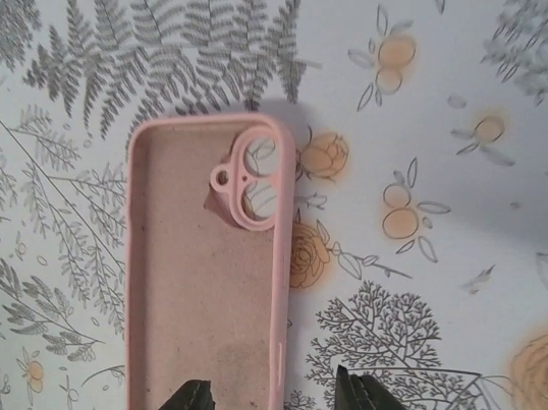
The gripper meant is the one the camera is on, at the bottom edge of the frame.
1. In this picture, the phone case at pixel 210,162 is left of the gripper or right?
1. right 2. left
2. left
2. Teleop check — nudging the hand 7.9 cm forward, would it still be short of the phone case at pixel 210,162?
1. Yes 2. No
1. Yes
3. Which way, up or down in its own camera frame, should the end effector shift to point directly at the phone case at pixel 210,162?
1. down 2. up
2. up
